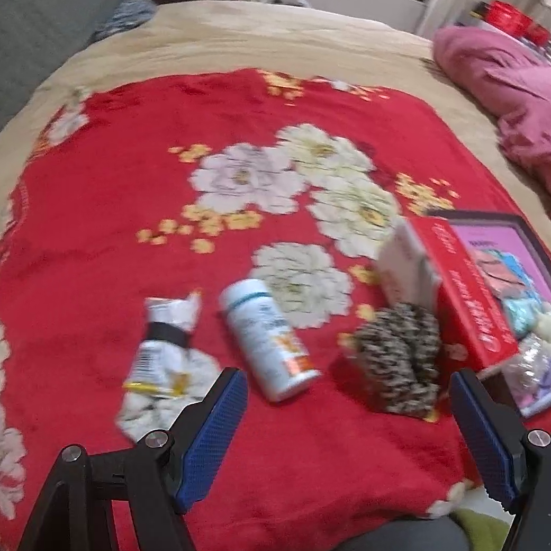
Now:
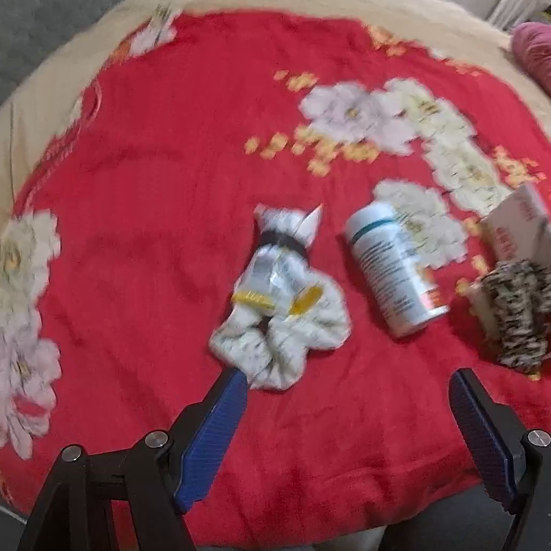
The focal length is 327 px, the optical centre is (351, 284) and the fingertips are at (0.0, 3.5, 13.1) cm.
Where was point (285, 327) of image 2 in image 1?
[168, 407]
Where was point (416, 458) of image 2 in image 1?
[295, 509]
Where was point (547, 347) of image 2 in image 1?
[438, 389]
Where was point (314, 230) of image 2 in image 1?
[192, 314]
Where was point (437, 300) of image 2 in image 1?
[305, 365]
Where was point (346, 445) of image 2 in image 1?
[232, 500]
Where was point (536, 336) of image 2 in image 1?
[421, 382]
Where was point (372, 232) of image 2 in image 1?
[238, 310]
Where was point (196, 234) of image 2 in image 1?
[101, 331]
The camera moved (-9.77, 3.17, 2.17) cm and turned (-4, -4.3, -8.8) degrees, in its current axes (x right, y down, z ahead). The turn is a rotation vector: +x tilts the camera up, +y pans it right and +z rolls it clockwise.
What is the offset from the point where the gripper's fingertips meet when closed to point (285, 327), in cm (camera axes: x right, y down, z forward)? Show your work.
Match in image 1: (168, 407)
Lens distortion: too large to triangulate
Depth by eye: about 21.2 cm
Right of the camera = (x - centre x) * depth / focal length = (285 - 351) * 21.2 / 327 = -4.3 cm
Down from the camera = (y - centre y) * depth / focal length = (327 - 284) * 21.2 / 327 = 2.8 cm
From the fingertips = (right, down, depth) - fingertips = (-4.3, 2.8, 21.2) - (0.0, 3.5, 13.1) = (-4.3, -0.7, 8.1) cm
Between the fingers? no
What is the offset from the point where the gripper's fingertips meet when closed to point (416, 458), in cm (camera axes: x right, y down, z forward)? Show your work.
Match in image 1: (295, 509)
Lens distortion: too large to triangulate
Depth by eye: about 20.4 cm
Right of the camera: about 4.6 cm
Down from the camera: about 12.2 cm
From the fingertips = (right, down, depth) - fingertips = (4.6, 12.2, 20.4) - (0.0, 3.5, 13.1) = (4.6, 8.7, 7.3) cm
Between the fingers? no
